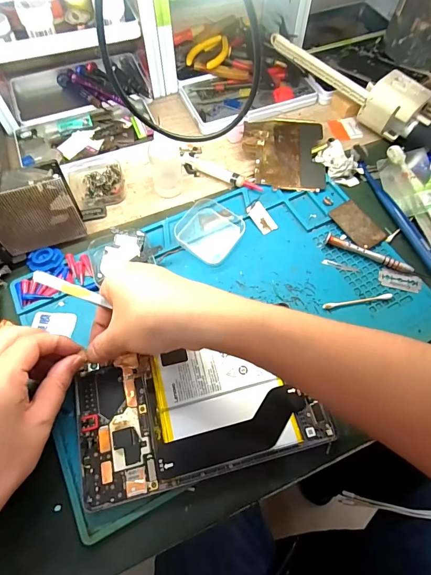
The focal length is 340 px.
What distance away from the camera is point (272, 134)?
17.20 inches

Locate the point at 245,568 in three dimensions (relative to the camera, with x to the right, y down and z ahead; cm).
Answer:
(3.8, 35.7, 43.1)

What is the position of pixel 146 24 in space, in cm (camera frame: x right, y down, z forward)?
(-8.3, -31.4, 40.5)

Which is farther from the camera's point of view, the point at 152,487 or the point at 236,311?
the point at 152,487

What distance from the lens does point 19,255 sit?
0.35 m

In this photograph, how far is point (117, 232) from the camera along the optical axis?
35.8 centimetres

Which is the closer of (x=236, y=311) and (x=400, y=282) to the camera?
(x=236, y=311)

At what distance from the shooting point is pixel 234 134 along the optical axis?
17.95 inches

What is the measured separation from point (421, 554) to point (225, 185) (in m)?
0.54

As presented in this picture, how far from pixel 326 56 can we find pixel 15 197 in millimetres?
495

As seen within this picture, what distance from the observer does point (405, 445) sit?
19.7 cm

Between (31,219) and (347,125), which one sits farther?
(347,125)

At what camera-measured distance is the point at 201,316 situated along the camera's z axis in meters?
0.21

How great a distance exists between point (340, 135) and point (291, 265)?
226 mm

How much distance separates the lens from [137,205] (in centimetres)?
40.7

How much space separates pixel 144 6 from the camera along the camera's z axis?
1.276ft

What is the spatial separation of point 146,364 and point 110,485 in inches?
3.78

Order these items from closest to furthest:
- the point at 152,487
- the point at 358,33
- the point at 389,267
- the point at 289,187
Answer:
1. the point at 152,487
2. the point at 389,267
3. the point at 289,187
4. the point at 358,33

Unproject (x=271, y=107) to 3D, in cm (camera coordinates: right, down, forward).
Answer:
(7.6, -24.5, 46.3)

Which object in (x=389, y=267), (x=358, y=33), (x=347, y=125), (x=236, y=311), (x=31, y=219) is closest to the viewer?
(x=236, y=311)

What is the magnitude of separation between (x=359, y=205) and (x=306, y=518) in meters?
0.86

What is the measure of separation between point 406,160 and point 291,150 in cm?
14.0

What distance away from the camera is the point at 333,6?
23.49 inches
